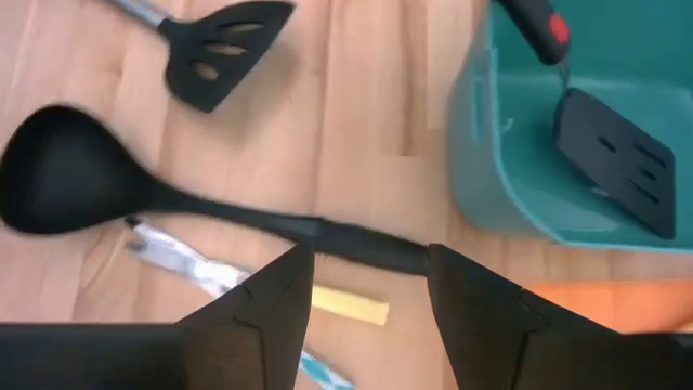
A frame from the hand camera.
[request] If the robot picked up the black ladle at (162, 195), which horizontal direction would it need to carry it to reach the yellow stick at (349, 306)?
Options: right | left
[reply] right
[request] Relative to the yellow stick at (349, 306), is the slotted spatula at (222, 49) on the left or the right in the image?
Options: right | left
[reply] left
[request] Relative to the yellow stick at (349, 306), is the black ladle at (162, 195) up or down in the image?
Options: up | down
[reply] up
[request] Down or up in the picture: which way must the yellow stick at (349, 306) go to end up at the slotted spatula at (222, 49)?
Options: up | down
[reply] up
